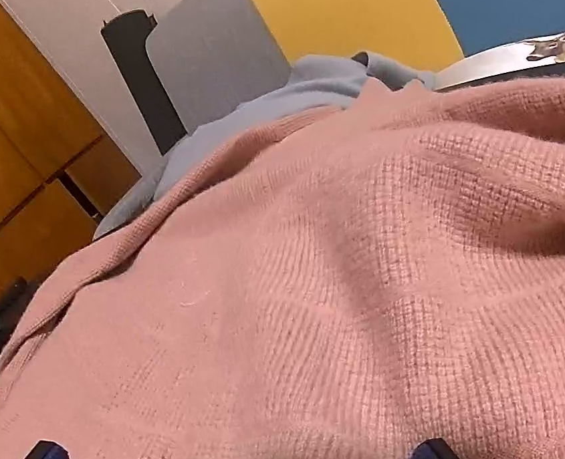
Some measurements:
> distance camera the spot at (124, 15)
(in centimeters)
111.3 centimeters
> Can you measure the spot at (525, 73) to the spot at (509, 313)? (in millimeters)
314 millimeters
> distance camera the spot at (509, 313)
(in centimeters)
13.0 centimeters
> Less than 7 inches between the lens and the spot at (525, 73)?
No
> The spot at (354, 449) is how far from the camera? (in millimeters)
112 millimeters
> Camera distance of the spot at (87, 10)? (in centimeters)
119.2 centimeters
